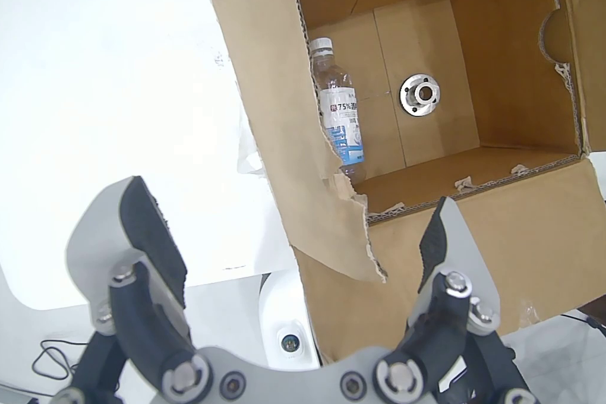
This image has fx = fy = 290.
Of the small metal flange and the blue label, the camera is closer to the blue label.
As the crow flies, the small metal flange at (x=419, y=92) to the blue label at (x=340, y=118) is 13.7 cm.
The breadth of the small metal flange is about 5.7 cm.
